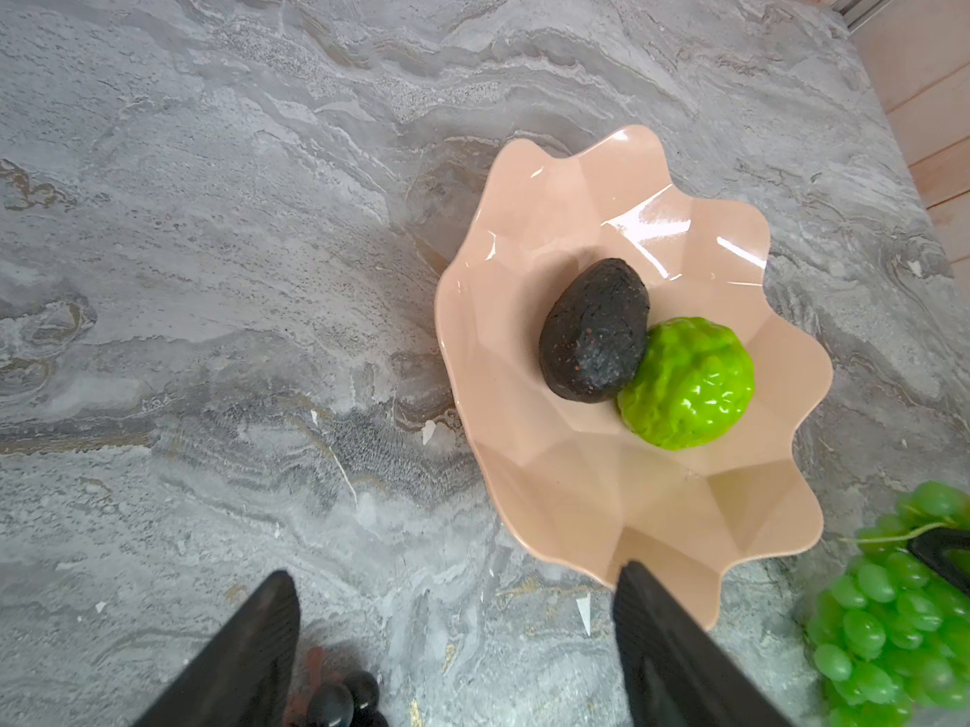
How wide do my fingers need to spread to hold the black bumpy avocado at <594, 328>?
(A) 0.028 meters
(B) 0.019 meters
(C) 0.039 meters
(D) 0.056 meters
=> D
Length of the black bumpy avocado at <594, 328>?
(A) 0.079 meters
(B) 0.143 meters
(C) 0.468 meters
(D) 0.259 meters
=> A
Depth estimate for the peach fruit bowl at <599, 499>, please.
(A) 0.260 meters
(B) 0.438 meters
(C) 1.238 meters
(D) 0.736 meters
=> A
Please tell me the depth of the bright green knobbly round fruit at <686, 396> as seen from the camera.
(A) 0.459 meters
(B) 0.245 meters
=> B
